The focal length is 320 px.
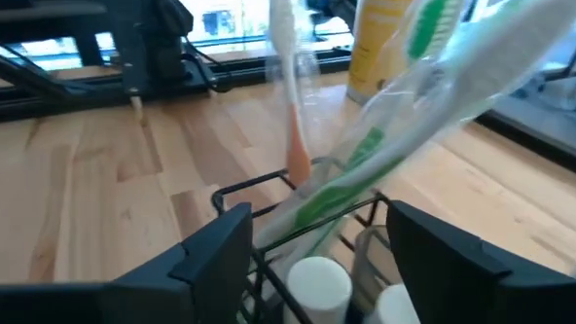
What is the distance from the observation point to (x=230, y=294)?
80 millimetres

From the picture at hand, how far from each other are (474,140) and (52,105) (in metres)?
0.541

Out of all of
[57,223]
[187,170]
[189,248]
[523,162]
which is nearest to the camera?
[189,248]

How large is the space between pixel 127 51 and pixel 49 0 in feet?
0.989

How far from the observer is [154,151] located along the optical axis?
352mm

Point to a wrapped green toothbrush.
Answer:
(415, 129)

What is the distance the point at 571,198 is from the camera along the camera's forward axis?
0.994ft

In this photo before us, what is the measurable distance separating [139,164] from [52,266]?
0.412 ft

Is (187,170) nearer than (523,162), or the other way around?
(187,170)

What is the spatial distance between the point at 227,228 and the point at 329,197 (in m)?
0.058

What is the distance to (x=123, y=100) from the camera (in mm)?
436

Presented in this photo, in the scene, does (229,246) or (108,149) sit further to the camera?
(108,149)

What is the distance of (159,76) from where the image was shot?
457 mm

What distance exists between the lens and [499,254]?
0.218 feet

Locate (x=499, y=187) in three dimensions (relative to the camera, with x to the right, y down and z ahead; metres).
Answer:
(0.217, 0.026, 0.314)

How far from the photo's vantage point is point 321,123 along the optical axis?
0.418 metres

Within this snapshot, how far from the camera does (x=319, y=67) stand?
55.9 centimetres

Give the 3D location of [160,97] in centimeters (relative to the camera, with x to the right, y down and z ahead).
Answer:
(-18.3, -9.2, 45.1)
